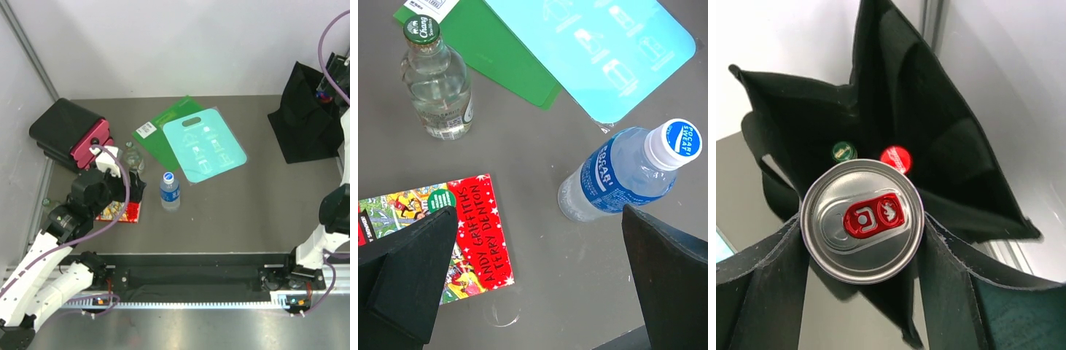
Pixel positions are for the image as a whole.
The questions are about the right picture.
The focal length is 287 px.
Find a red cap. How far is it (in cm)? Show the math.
Pixel: (895, 156)
Opposite edges: (884, 150), (911, 165)
Apparent size = √((911 - 884)² + (165 - 150)²) = 31 px
Physical size ≈ 2.6 cm
Depth = focal length · physical size / apparent size = 287 · 2.6 / 31 = 24.1 cm
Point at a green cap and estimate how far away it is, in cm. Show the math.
Pixel: (844, 151)
Opposite edges: (832, 153), (855, 148)
Apparent size = √((855 - 832)² + (153 - 148)²) = 24 px
Physical size ≈ 2.5 cm
Depth = focal length · physical size / apparent size = 287 · 2.5 / 24 = 29.9 cm
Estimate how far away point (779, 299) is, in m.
0.09
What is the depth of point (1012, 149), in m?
0.38
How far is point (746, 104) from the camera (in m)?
0.48
